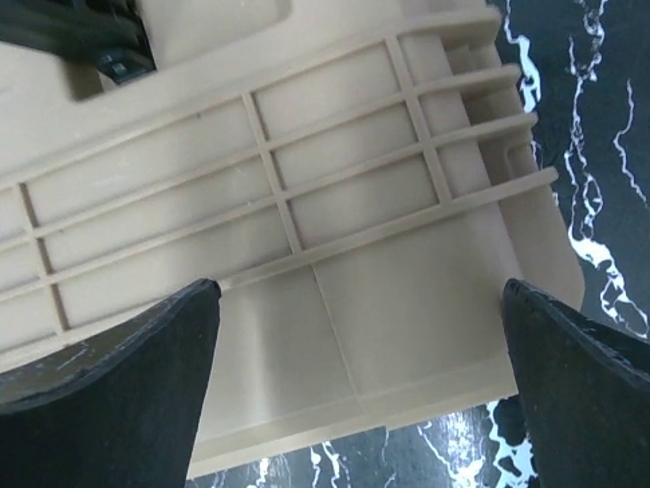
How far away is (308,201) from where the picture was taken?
6.31 inches

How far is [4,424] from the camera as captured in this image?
65 mm

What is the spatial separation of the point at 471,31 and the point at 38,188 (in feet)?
0.493

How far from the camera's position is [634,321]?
0.337 m

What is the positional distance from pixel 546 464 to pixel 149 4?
19.2 cm

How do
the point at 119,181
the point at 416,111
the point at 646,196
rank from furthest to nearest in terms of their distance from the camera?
the point at 646,196, the point at 119,181, the point at 416,111

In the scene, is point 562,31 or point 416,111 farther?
point 562,31

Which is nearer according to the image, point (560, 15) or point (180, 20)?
point (180, 20)

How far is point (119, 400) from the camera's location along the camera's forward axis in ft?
0.305

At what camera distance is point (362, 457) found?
38.2cm

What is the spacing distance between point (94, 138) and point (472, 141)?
0.395ft

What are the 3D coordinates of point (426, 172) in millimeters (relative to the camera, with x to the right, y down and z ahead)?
(30, -21, 152)

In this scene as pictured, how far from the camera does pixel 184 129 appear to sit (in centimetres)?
16.6

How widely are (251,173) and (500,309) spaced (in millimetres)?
85

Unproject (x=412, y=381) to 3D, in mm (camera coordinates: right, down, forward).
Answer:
(26, 41, 158)

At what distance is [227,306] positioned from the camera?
0.553 ft

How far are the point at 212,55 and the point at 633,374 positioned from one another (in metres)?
0.144

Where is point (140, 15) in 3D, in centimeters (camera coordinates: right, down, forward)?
(-6.6, -8.2, 19.1)

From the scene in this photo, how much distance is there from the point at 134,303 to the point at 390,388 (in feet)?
0.282

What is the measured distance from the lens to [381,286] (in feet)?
0.518

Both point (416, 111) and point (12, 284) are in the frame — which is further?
point (12, 284)

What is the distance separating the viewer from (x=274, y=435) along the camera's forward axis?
170 millimetres

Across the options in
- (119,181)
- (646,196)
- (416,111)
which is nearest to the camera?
(416,111)
